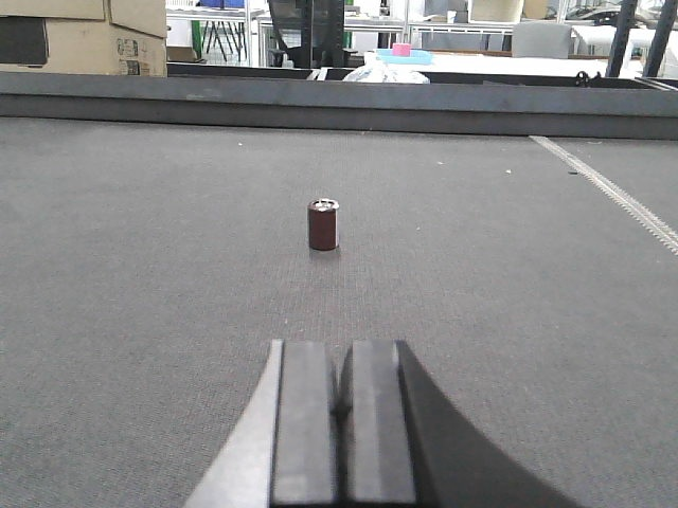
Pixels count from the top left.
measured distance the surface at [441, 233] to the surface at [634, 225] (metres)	0.22
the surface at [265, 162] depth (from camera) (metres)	0.76
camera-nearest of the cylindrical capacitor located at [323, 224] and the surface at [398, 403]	surface at [398, 403]
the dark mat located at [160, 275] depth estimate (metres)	0.44
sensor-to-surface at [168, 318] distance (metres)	0.39
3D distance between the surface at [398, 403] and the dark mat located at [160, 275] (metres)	0.38
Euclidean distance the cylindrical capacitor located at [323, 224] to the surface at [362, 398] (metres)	0.41
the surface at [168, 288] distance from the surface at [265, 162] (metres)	0.36
